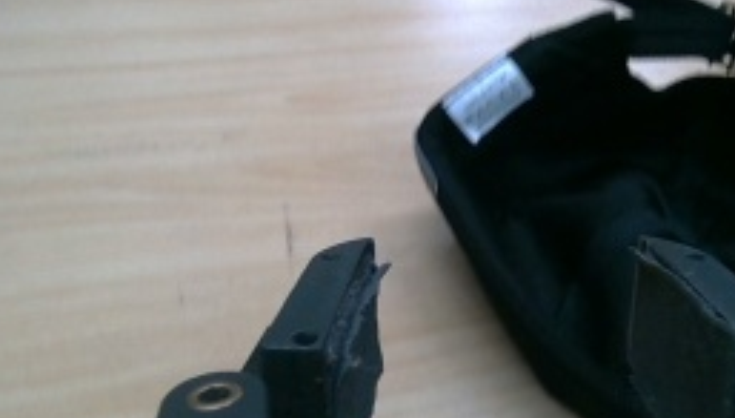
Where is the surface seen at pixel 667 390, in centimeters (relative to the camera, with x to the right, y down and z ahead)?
(4.3, 2.6, 8.3)

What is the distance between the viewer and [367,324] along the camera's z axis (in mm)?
88

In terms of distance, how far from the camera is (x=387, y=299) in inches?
9.44

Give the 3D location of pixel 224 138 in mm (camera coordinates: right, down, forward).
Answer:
(-67, -33, 309)

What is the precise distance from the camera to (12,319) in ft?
0.762

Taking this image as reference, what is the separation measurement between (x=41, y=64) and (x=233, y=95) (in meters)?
0.103

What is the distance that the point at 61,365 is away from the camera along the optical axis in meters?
0.219

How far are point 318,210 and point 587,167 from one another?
11.9 cm

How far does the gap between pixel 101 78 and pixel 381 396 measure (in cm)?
23.3

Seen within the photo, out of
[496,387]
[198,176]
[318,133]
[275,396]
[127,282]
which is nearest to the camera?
[275,396]

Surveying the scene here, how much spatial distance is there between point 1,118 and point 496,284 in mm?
250

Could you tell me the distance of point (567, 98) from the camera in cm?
24.5

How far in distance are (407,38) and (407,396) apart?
24.2cm

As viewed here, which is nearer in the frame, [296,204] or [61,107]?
[296,204]

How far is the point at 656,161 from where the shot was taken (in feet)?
0.871

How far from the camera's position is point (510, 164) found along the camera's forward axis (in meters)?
0.258

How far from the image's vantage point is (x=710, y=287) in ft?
0.256

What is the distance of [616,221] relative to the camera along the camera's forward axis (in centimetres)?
23.1

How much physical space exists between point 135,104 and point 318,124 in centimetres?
9.2

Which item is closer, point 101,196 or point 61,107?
point 101,196

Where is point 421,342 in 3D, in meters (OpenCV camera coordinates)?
(0.021, 0.049, 0.226)

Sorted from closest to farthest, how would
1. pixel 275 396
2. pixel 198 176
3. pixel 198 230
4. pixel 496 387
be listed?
pixel 275 396, pixel 496 387, pixel 198 230, pixel 198 176

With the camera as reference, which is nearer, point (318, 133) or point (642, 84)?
point (642, 84)
